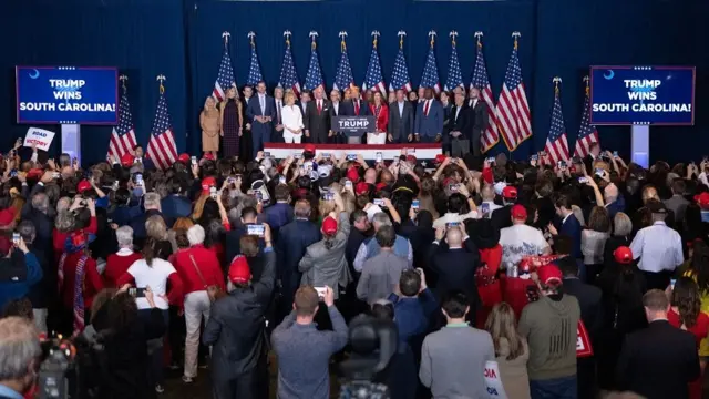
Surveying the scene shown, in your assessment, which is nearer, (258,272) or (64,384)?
(64,384)

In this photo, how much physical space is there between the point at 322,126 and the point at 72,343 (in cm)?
1528

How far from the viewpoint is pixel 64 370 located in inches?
178

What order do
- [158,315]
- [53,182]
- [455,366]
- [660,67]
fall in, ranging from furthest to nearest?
1. [660,67]
2. [53,182]
3. [158,315]
4. [455,366]

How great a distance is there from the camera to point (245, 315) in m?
7.58

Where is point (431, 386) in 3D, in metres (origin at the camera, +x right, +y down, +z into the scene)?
(0.48, 1.17, 6.81)

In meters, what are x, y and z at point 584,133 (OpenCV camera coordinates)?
(4.59, -1.32, 21.62)

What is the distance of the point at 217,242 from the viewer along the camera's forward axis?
9.90 m

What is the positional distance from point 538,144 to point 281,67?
18.2 feet

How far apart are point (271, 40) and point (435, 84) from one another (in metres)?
3.52

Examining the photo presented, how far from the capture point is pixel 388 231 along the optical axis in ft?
28.6

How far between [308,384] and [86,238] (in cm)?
351

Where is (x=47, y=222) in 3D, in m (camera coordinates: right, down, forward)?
(-3.04, 0.22, 10.72)

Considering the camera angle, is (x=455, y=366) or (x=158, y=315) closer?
(x=455, y=366)

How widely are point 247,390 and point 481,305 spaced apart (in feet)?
7.71

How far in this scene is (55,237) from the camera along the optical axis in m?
10.3

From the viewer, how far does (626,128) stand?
74.2ft

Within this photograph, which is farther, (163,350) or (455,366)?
(163,350)

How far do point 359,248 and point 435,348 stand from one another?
3.10m

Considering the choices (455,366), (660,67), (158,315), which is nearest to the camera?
(455,366)

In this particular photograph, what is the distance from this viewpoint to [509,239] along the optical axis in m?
9.51

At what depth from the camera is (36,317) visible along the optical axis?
9.60 metres

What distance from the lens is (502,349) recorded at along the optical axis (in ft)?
23.4
